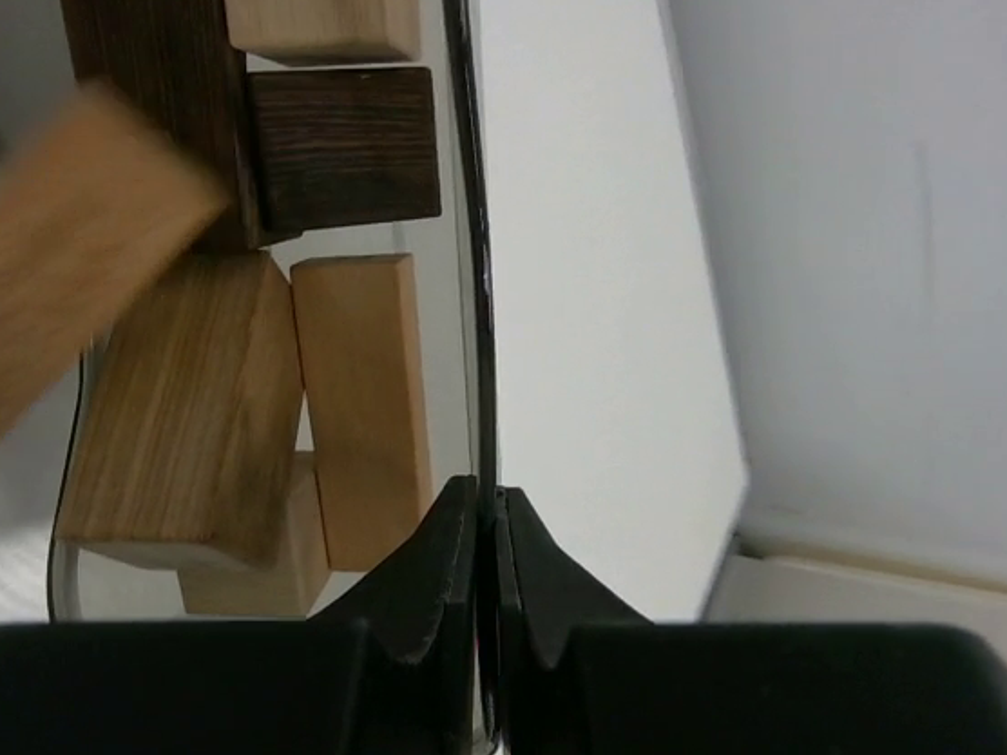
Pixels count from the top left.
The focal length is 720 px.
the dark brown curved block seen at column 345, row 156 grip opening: 3.2 cm
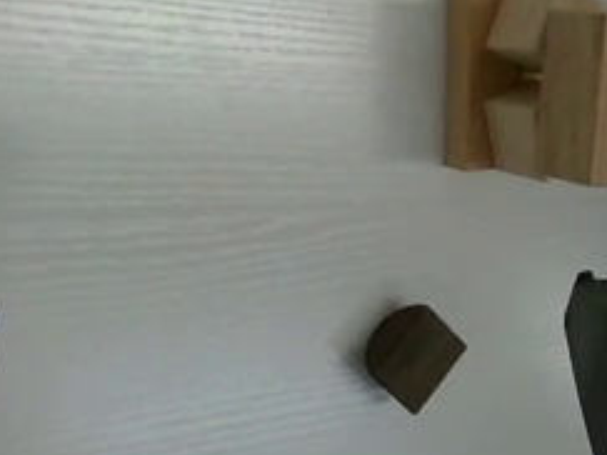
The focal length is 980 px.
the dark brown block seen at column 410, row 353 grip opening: 3.4 cm
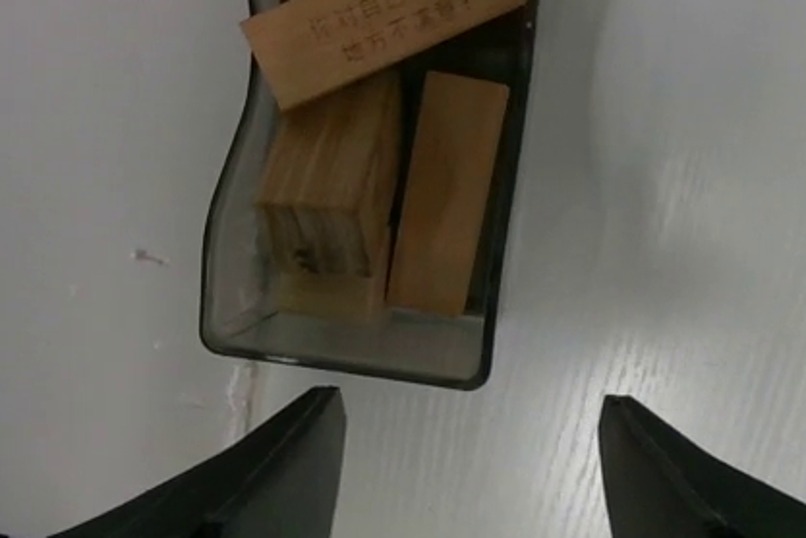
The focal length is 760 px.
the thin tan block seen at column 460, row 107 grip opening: 2.5 cm
